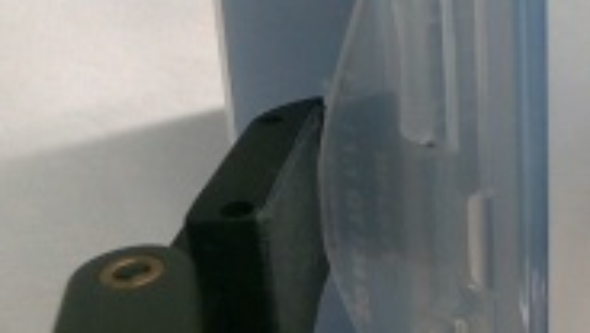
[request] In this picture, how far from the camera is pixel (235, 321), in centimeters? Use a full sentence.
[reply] Pixel (235, 321) appears at a camera distance of 8.2 cm.
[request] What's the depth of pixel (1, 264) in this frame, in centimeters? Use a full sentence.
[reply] Pixel (1, 264) is at a depth of 14.1 cm.
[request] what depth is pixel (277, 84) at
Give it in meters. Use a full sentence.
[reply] In camera coordinates, pixel (277, 84) has a depth of 0.125 m.
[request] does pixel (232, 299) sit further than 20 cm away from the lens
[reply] Nope.
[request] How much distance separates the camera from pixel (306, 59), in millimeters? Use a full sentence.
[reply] From the viewpoint of this photo, pixel (306, 59) is 116 mm away.
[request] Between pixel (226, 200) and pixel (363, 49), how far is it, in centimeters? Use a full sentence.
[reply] The estimated distance from pixel (226, 200) to pixel (363, 49) is 3.1 cm.
